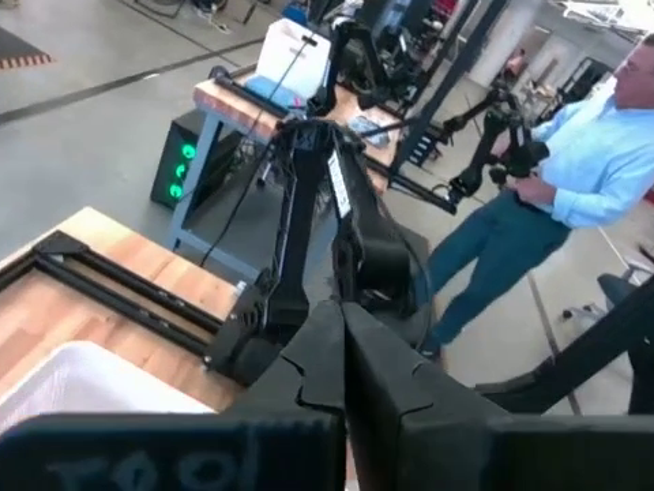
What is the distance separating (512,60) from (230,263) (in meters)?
3.854

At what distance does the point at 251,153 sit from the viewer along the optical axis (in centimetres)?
256.0

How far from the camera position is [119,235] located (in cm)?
79.7

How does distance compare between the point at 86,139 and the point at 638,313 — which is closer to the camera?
the point at 638,313

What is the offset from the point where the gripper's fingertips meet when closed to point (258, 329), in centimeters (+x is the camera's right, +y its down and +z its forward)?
(-10.8, 10.6, 54.9)

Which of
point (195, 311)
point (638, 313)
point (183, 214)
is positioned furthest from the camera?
point (183, 214)

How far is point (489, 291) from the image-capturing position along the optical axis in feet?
6.201

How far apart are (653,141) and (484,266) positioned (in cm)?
70.3

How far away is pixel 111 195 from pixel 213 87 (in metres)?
0.940

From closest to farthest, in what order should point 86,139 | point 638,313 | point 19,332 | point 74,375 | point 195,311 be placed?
point 74,375
point 638,313
point 19,332
point 195,311
point 86,139

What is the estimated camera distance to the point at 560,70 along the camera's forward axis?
435.2cm

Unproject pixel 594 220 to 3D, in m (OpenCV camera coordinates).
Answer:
(0.920, -0.087, 1.560)

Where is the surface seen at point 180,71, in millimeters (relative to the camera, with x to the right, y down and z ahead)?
(-1271, -1504, 3755)

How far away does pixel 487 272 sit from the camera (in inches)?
73.04

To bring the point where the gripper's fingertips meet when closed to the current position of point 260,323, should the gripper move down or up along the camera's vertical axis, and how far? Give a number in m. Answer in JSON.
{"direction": "down", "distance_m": 0.095}

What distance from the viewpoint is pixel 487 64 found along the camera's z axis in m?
4.440

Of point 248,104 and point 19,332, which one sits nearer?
point 19,332

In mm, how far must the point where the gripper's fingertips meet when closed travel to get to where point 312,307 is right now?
577

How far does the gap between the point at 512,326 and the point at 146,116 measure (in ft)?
9.294

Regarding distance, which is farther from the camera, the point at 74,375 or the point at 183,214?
the point at 183,214

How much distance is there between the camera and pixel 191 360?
26.31 inches

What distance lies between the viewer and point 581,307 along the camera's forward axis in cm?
355.7

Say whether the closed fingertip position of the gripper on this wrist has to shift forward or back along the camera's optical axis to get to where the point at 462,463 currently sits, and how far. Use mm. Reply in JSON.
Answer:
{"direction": "back", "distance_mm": 65}

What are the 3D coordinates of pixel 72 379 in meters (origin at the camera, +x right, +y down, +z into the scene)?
(-0.229, 0.121, 0.382)

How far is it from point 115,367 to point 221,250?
4.979 ft

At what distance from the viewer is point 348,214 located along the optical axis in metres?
0.496

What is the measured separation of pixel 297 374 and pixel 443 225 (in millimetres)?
3619
